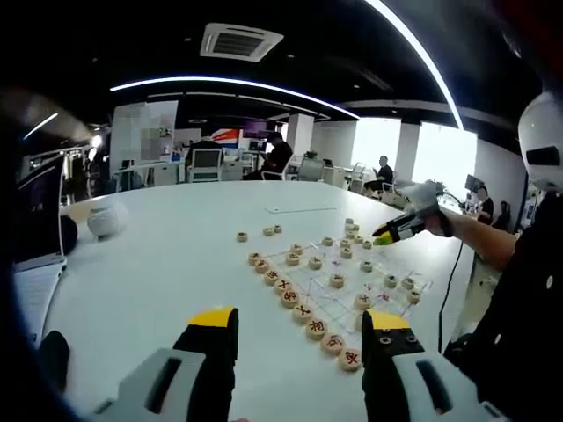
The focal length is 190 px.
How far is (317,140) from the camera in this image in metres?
6.04

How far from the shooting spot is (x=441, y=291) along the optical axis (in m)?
0.28

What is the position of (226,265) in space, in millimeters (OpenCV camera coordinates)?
(-122, 69, 309)

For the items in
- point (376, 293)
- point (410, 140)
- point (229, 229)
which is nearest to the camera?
point (376, 293)

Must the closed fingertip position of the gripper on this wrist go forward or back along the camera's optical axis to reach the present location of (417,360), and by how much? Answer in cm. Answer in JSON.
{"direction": "back", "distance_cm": 7.6}

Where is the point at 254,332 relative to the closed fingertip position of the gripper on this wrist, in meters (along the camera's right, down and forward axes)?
(-0.046, 0.077, 0.070)

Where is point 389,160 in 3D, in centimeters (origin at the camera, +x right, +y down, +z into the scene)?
(249.6, -177.1, 425.0)

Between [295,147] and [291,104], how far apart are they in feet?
5.06

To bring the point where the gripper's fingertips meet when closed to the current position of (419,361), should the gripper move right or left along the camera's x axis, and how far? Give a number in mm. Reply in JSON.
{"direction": "right", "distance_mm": 53}

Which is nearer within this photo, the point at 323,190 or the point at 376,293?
the point at 376,293

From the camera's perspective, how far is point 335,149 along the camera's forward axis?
5.53m

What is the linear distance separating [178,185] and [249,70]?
355.3cm

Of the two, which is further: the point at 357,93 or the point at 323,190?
the point at 357,93

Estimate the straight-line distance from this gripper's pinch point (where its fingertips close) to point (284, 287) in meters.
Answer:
0.15

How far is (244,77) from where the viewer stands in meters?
2.92

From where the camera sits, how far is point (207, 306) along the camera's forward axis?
0.22 metres

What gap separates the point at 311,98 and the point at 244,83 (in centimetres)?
170.0

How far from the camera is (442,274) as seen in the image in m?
0.34

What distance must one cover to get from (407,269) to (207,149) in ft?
8.82

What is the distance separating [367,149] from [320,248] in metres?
5.25

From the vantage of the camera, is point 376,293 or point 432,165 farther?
point 432,165

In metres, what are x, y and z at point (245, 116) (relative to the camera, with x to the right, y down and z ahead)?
(-1.655, -3.720, 5.281)

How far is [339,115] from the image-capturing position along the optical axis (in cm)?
507.0

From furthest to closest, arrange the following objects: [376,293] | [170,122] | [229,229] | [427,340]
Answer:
[170,122] → [229,229] → [376,293] → [427,340]

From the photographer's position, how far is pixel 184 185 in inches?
33.41

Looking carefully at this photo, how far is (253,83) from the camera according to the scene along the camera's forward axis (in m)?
3.06

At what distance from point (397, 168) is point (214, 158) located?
4209 mm
